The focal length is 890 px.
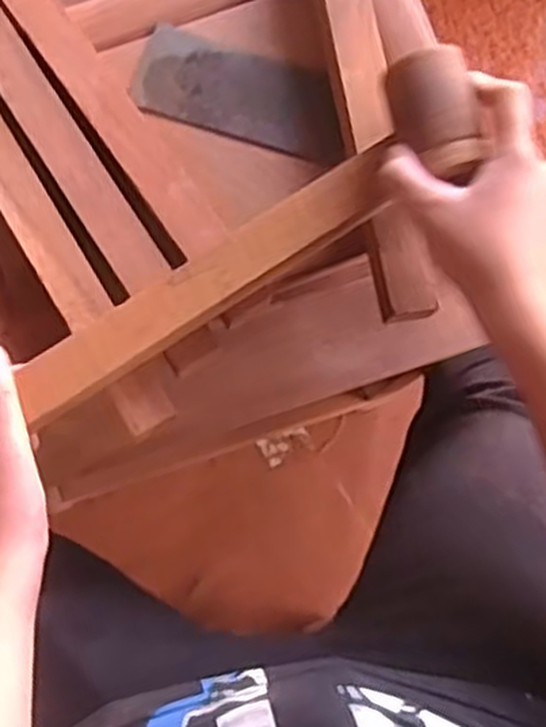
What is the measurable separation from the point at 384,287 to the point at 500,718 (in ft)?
0.891

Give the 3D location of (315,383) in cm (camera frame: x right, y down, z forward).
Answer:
(2.9, 1.5, 64.0)

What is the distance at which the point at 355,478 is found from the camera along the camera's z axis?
113.4 centimetres

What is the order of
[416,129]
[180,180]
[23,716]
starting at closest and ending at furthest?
1. [23,716]
2. [416,129]
3. [180,180]

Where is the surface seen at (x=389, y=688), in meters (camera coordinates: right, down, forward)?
(0.053, 0.151, 0.415)

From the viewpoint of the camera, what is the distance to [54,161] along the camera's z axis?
0.562 m

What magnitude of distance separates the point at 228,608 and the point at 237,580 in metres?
0.037

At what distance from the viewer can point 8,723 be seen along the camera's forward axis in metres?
0.430

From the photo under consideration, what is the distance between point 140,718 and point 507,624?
7.75 inches

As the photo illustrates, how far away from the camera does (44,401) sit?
0.505 m

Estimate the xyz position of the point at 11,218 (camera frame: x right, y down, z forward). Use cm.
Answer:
(-16.7, -9.2, 55.6)

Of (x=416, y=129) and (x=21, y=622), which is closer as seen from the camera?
(x=21, y=622)

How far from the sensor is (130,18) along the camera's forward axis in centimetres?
61.3

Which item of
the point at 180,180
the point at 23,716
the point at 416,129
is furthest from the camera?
the point at 180,180

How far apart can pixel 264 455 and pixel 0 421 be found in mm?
655

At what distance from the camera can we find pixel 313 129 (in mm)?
609

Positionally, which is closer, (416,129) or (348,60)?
(416,129)

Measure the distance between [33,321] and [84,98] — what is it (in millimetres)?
148

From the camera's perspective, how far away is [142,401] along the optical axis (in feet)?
1.762

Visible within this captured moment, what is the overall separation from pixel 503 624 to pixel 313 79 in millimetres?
375

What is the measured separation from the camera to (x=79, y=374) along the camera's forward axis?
0.512 m

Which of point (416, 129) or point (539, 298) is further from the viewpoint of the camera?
point (416, 129)

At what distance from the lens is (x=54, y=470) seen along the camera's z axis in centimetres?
61.3
